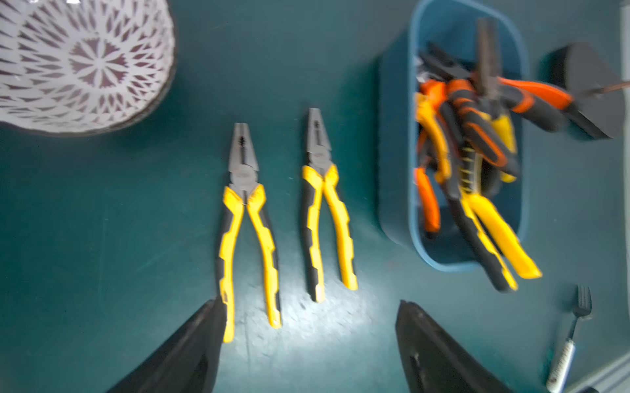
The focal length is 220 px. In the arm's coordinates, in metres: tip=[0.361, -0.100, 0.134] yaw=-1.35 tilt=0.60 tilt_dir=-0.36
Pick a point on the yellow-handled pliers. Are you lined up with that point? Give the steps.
Yellow-handled pliers: pixel (243, 193)
Spot straight below the gripper: (268, 252)
Offset right in the image ≈ -0.020 m
Offset up in the image ≈ 0.051 m
Image right, in the arm's axes = (cos(yaw), sin(yaw)) = (cos(-1.35), sin(-1.35)) = (0.219, -0.976)
Image up, in the arm's axes = (-sin(yaw), cos(yaw)) = (0.976, 0.219)
Move = offset right × image right + offset up × image up = -0.020 × (0.219, -0.976) + 0.051 × (0.976, 0.219) = (0.045, 0.031) m
New position = tip + move = (0.361, -0.100) + (0.045, 0.031) = (0.406, -0.069) m
Length of the move = √(0.045² + 0.031²) = 0.055 m
Lined up (within 0.02 m)? 0.055 ≥ 0.02, so no
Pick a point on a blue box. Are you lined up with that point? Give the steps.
Blue box: pixel (443, 22)
Spot straight below the gripper: (268, 252)
Offset right in the image ≈ 0.177 m
Offset up in the image ≈ 0.218 m
Image right, in the arm's axes = (cos(yaw), sin(yaw)) = (cos(-1.35), sin(-1.35)) = (0.219, -0.976)
Image up, in the arm's axes = (-sin(yaw), cos(yaw)) = (0.976, 0.219)
Move = offset right × image right + offset up × image up = 0.177 × (0.219, -0.976) + 0.218 × (0.976, 0.219) = (0.252, -0.125) m
New position = tip + move = (0.361, -0.100) + (0.252, -0.125) = (0.613, -0.225) m
Length of the move = √(0.252² + (-0.125)²) = 0.281 m
Lined up (within 0.02 m)? 0.281 ≥ 0.02, so no
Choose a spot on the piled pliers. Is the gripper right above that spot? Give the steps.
Piled pliers: pixel (469, 100)
Spot straight below the gripper: (268, 252)
Offset right in the image ≈ 0.182 m
Offset up in the image ≈ 0.132 m
Image right, in the arm's axes = (cos(yaw), sin(yaw)) = (cos(-1.35), sin(-1.35)) = (0.219, -0.976)
Image up, in the arm's axes = (-sin(yaw), cos(yaw)) = (0.976, 0.219)
Move = offset right × image right + offset up × image up = 0.182 × (0.219, -0.976) + 0.132 × (0.976, 0.219) = (0.169, -0.149) m
New position = tip + move = (0.361, -0.100) + (0.169, -0.149) = (0.530, -0.249) m
Length of the move = √(0.169² + (-0.149)²) = 0.225 m
Lined up (within 0.02 m)? 0.225 ≥ 0.02, so no
